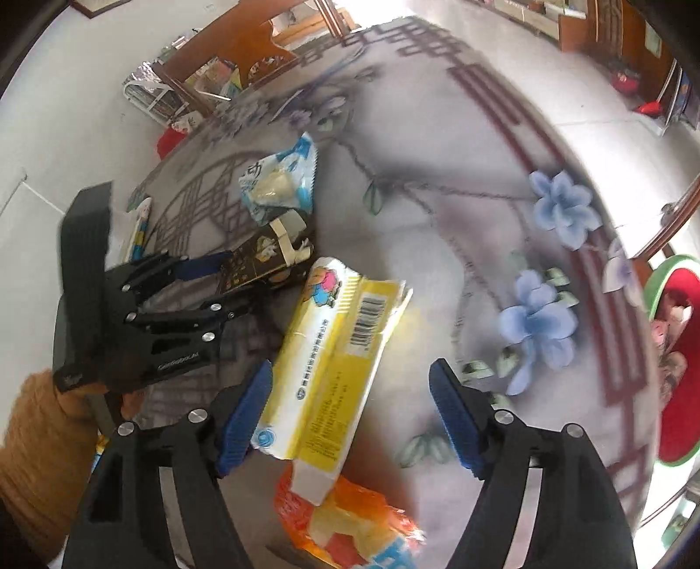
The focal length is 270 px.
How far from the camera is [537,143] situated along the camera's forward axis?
15.7 centimetres

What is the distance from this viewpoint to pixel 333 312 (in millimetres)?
153

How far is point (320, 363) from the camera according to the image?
0.146 metres

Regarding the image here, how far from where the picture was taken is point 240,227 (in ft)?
0.878

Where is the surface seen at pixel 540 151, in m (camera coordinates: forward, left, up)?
(0.155, -0.155, 0.117)

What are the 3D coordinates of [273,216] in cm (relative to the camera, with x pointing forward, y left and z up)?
(24.6, 7.5, 7.6)

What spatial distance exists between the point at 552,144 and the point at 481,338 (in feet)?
0.580

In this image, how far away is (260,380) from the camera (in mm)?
101

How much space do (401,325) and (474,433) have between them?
4.12 inches

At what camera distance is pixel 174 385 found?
259 millimetres

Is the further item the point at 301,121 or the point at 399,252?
the point at 301,121

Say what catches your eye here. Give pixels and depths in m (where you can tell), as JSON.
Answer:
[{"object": "bench", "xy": [438, 219], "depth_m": 0.180}, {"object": "orange bag", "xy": [350, 521]}, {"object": "yellow packet", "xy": [337, 359], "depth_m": 0.147}]

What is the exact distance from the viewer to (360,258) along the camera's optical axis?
0.197m

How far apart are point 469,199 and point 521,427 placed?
0.519 feet

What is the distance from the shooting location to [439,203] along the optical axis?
18.2 centimetres

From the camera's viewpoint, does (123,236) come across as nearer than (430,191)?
No

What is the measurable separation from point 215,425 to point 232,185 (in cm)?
31.3

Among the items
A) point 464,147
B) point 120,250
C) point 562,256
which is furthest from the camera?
point 120,250
